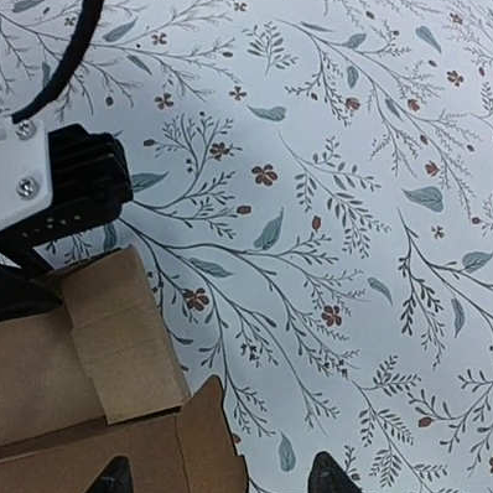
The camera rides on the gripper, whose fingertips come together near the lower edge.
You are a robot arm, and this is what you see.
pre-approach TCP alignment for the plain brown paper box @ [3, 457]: 12.0 cm left, 10.0 cm down
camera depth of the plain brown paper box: 20.0 cm
